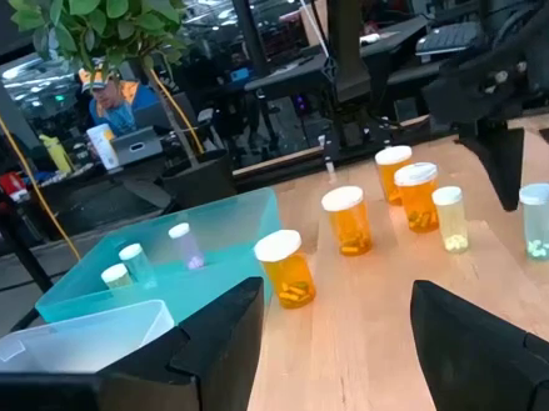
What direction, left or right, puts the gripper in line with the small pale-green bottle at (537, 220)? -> right
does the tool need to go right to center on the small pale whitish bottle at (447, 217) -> yes
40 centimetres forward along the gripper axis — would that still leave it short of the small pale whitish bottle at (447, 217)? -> no
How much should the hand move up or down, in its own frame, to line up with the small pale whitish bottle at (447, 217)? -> down: 6.2 centimetres
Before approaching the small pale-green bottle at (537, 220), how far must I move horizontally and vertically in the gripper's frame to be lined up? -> right: 18.1 centimetres, down: 5.1 centimetres
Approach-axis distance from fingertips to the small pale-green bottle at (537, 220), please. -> 21.7 centimetres
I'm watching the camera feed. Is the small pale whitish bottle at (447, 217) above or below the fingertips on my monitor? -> above
